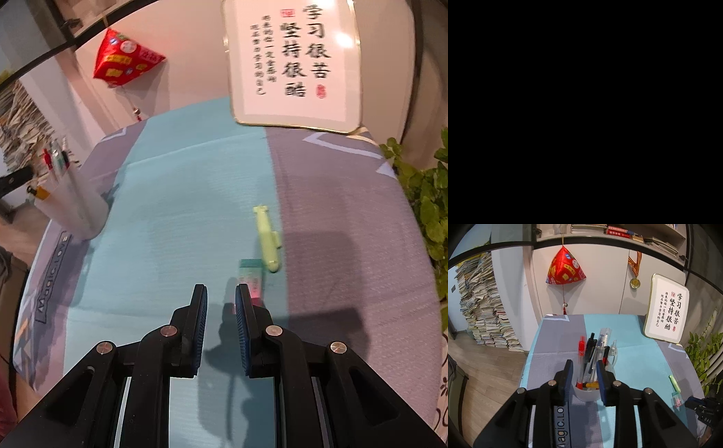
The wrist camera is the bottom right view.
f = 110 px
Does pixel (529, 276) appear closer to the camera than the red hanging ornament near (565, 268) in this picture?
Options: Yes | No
No
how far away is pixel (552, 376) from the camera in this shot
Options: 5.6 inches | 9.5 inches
9.5 inches
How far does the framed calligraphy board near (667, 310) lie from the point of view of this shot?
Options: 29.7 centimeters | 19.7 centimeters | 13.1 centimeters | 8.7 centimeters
29.7 centimeters
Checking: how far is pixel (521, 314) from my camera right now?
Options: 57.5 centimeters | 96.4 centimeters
57.5 centimeters
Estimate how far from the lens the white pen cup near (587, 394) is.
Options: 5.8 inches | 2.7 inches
5.8 inches
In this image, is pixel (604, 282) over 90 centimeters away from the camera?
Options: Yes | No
No
